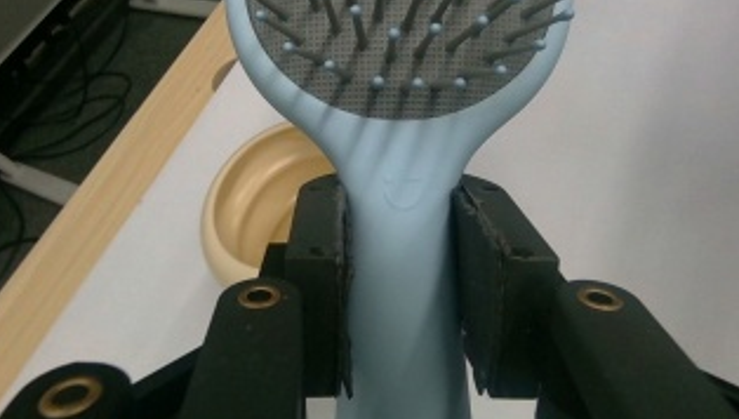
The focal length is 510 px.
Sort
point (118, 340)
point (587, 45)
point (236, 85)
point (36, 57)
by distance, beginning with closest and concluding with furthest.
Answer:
point (118, 340) < point (587, 45) < point (236, 85) < point (36, 57)

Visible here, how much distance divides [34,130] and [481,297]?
1879 mm

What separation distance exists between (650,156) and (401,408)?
28.0cm

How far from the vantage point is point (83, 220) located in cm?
42.7

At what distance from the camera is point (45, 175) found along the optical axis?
142.0 cm

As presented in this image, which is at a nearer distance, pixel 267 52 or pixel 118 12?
pixel 267 52

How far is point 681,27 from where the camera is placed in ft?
1.136

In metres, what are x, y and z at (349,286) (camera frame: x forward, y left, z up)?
(0.088, 0.003, -0.013)

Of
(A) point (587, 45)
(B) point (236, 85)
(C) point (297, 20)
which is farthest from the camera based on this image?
(B) point (236, 85)

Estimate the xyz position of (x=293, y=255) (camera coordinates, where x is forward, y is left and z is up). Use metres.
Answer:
(0.074, 0.011, -0.007)

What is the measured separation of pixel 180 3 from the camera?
1.708 m

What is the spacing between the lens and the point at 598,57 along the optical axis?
0.351 m

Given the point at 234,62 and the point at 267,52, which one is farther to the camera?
the point at 234,62

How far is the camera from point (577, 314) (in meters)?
0.067

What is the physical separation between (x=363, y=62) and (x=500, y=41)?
0.081 ft

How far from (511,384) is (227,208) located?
0.649ft

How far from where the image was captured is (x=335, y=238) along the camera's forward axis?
7.8cm

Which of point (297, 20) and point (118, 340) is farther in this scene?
point (118, 340)

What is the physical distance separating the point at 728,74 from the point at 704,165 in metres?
0.072

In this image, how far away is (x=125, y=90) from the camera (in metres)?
1.580

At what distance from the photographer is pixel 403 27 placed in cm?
8.6

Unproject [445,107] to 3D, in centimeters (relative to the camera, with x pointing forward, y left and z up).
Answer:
(8.9, -1.3, 1.8)
